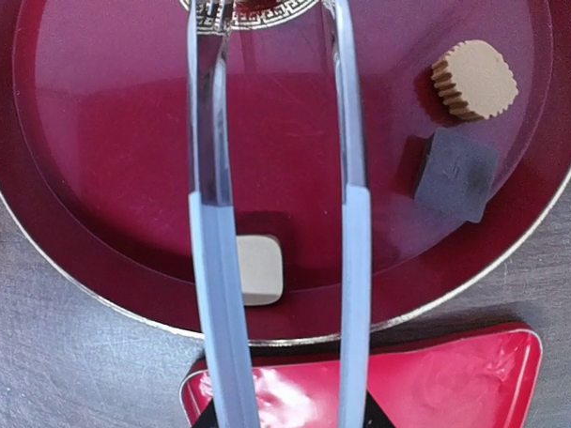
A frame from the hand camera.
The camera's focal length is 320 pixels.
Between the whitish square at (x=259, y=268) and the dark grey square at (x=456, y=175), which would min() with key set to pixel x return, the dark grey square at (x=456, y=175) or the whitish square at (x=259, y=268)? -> The whitish square.
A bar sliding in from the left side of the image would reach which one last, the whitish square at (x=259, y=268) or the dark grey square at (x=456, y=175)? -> The dark grey square.
